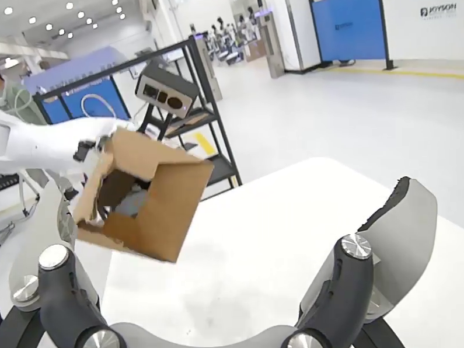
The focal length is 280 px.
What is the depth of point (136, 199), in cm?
22.1
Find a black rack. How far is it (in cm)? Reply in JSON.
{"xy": [204, 114], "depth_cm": 143.9}
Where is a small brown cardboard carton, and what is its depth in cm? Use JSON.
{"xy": [175, 176], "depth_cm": 21.8}
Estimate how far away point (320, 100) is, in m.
3.202
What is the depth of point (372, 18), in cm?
321.6
